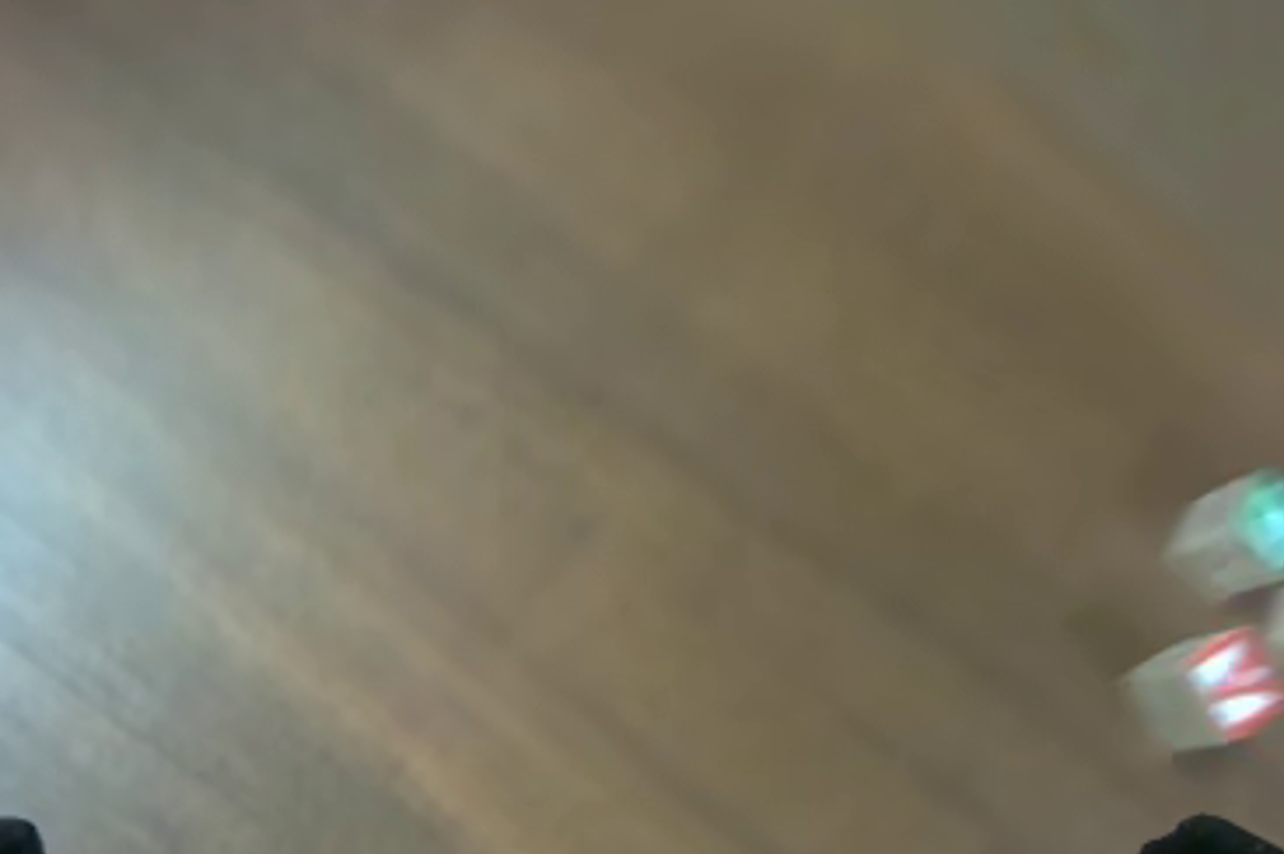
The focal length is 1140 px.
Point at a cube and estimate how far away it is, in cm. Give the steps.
Pixel: (1208, 687)
Edges: (1145, 725), (1267, 664)
Apparent size = √((1267 - 1145)² + (725 - 664)²) = 136 px
Real size ≈ 4.4 cm
Distance = focal length × real size / apparent size = 1140 × 4.4 / 136 = 36.9 cm
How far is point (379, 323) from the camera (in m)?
0.348
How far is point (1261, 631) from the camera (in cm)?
42.5
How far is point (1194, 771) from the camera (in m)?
0.391
